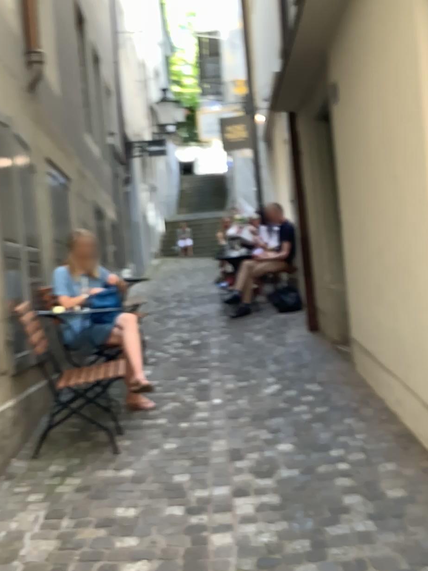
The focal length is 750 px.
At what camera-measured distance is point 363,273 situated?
15.9ft

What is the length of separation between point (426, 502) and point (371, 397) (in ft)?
5.59

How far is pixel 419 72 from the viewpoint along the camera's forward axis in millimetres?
3373

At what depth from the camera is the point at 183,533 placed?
3045 millimetres

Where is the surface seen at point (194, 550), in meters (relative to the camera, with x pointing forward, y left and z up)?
(2.88, 0.08, -1.04)

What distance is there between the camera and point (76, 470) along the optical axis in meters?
3.89

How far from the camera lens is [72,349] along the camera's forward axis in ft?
16.1

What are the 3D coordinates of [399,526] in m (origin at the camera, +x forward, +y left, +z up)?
(2.90, -0.73, -0.95)

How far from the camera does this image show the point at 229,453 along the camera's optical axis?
4.04m

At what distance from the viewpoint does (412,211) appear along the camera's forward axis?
12.0 feet

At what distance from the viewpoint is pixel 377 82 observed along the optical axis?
159 inches

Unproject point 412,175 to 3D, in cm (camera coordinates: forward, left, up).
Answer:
(358, -95, 52)

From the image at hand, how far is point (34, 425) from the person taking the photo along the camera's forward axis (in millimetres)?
4558
